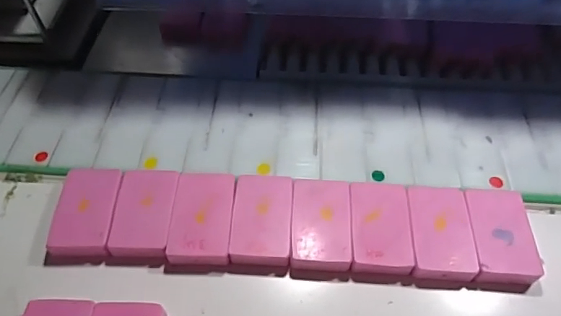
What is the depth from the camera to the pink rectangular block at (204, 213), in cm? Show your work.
Edges: (200, 173), (200, 264)
Actual size parallel to the image plane ≈ 6.9 cm
Size in the image = 264 - 173 = 91 px
Focal length ≈ 440 px
Distance from the camera = focal length · actual size / size in the image = 440 · 6.9 / 91 = 33.4 cm
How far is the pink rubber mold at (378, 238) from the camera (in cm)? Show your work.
Edges: (382, 183), (383, 281)
Actual size parallel to the image plane ≈ 7.2 cm
Size in the image = √((383 - 382)² + (281 - 183)²) = 98 px
Distance from the camera = focal length · actual size / size in the image = 440 · 7.2 / 98 = 32.3 cm
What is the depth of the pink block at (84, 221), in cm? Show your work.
Edges: (91, 168), (74, 262)
Actual size parallel to the image plane ≈ 7.3 cm
Size in the image = √((91 - 74)² + (262 - 168)²) = 96 px
Distance from the camera = focal length · actual size / size in the image = 440 · 7.3 / 96 = 33.5 cm
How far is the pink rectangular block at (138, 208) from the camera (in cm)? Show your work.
Edges: (150, 170), (134, 257)
Actual size parallel to the image plane ≈ 6.8 cm
Size in the image = √((150 - 134)² + (257 - 170)²) = 88 px
Distance from the camera = focal length · actual size / size in the image = 440 · 6.8 / 88 = 34.0 cm
